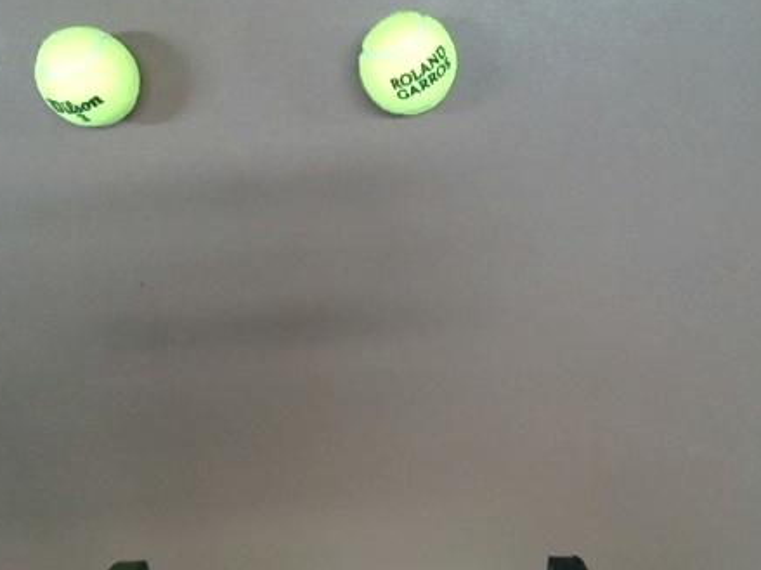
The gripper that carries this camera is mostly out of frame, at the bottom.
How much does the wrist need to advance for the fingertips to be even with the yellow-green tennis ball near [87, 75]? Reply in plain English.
Moving straight along its axis, the tool tip reaches the level of the yellow-green tennis ball near [87, 75] after 12.4 in.
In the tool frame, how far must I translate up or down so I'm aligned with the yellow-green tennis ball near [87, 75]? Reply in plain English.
In the tool frame, the vertical correction needed to align with the yellow-green tennis ball near [87, 75] is 7.6 in up.
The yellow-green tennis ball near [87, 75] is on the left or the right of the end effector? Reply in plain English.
With the gripper as reference, the yellow-green tennis ball near [87, 75] sits to the left.
